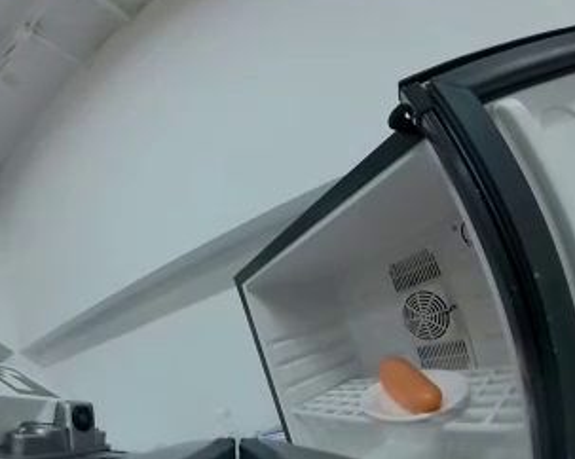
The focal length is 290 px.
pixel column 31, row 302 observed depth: 1285 millimeters.
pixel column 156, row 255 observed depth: 1040 millimeters.
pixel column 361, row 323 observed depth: 550 millimeters.
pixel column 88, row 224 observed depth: 1209 millimeters.
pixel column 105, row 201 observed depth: 1194 millimeters.
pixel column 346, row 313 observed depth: 575 millimeters.
